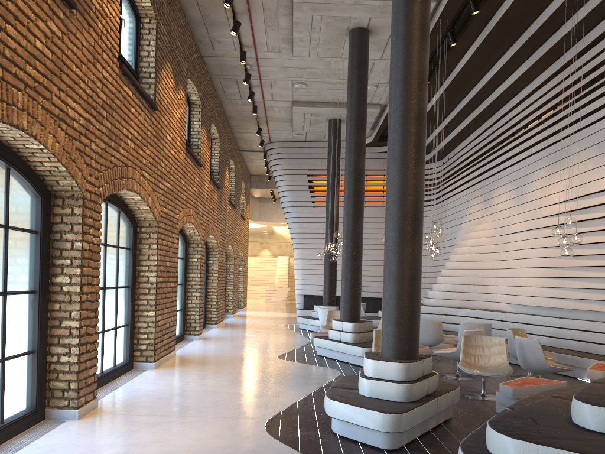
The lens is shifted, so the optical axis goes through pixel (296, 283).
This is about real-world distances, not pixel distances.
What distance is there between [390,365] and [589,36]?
665 cm

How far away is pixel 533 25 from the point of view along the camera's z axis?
8.49m

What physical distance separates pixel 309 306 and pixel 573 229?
11176mm

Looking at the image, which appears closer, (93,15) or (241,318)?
(93,15)

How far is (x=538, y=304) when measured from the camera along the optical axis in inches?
379

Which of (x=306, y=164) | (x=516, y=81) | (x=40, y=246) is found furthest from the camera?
(x=306, y=164)

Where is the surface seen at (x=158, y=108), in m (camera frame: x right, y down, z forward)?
(-2.01, -2.54, 7.56)

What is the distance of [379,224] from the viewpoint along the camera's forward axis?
17.5m

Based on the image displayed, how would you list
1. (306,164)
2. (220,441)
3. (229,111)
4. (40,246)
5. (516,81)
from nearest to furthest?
(220,441) → (40,246) → (516,81) → (229,111) → (306,164)

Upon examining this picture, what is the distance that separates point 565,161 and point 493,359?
12.9 feet

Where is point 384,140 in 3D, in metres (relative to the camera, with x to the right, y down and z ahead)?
(2.85, -4.61, 16.79)

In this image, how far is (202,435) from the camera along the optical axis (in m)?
4.74

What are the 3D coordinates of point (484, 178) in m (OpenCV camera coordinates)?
(4.45, -2.49, 12.35)

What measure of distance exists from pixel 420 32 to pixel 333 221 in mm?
9789

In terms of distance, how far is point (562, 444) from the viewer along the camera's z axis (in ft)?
9.84

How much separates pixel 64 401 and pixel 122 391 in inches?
52.7

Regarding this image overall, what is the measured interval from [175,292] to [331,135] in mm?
6604

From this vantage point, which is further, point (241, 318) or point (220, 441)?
point (241, 318)

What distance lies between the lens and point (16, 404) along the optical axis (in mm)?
4689

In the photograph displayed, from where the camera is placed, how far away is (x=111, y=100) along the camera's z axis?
5.85 m

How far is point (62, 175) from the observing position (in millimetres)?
4817

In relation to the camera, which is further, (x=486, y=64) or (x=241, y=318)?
(x=241, y=318)

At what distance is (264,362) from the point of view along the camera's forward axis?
894cm
